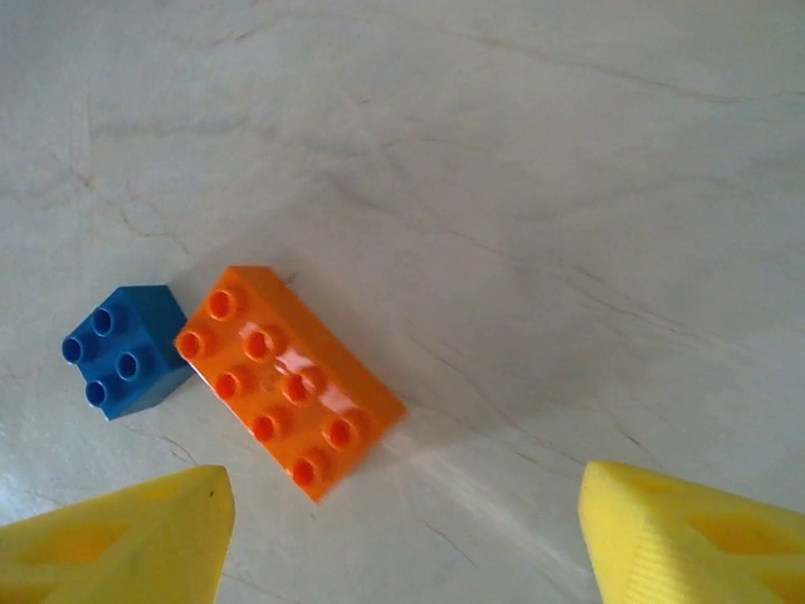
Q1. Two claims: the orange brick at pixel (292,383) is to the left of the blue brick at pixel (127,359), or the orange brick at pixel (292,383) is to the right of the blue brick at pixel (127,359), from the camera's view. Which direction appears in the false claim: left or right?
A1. left

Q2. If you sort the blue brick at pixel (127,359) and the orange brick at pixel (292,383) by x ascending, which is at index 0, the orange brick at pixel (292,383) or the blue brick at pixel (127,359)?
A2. the blue brick

